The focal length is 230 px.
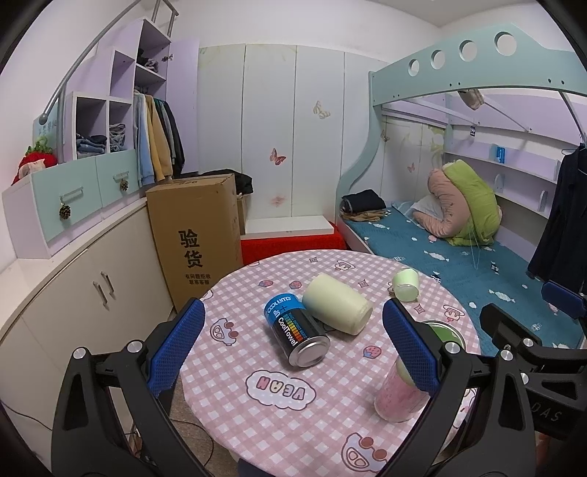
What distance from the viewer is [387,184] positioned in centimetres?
185.2

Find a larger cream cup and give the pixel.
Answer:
(338, 310)

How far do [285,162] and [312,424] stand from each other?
1686mm

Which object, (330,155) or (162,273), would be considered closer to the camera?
(162,273)

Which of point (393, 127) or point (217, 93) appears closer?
point (217, 93)

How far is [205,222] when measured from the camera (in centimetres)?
104.6

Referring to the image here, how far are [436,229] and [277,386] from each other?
1.539 m

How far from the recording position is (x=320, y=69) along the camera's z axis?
140.0 centimetres

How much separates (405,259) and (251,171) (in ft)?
4.107

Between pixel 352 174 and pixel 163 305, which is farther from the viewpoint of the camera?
pixel 352 174

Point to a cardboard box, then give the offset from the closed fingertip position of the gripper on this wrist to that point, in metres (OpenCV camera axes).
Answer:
[194,235], offset (-0.501, -0.040, 0.935)

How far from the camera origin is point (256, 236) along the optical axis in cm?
153.6

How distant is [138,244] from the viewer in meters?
0.901

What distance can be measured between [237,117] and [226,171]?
0.426m

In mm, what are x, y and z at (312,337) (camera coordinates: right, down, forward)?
(25, 132, 273)

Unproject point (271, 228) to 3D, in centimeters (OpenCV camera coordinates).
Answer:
(-16.2, -6.1, 163.3)

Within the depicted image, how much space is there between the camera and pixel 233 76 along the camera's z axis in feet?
4.408

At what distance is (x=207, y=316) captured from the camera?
0.388m

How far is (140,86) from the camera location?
1071 mm
